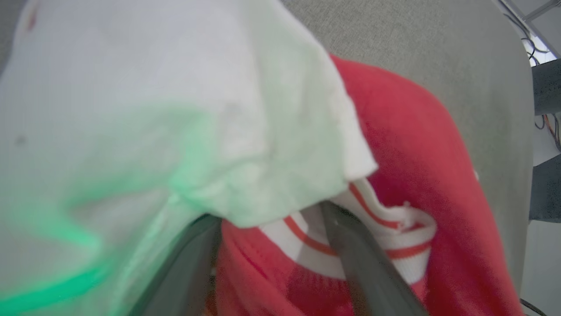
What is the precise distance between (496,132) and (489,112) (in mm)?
23

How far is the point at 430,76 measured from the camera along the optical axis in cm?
19.7

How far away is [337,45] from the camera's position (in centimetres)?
15.8

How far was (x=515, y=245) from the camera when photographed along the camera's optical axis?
0.201 meters

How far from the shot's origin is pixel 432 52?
0.208m

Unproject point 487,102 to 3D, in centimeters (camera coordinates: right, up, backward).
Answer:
(22.8, 7.3, -22.6)

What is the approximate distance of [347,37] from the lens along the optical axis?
16.5 centimetres

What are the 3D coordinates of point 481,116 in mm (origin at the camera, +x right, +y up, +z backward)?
(211, 55, -217)

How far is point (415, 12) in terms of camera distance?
21.5cm

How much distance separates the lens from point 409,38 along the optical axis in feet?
0.649

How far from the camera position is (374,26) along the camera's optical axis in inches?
7.16

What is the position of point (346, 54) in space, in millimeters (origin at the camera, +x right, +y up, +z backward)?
(50, 86, -160)

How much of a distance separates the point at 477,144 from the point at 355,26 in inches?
6.51

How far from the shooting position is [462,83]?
21.5 cm

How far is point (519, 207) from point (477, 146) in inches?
3.49
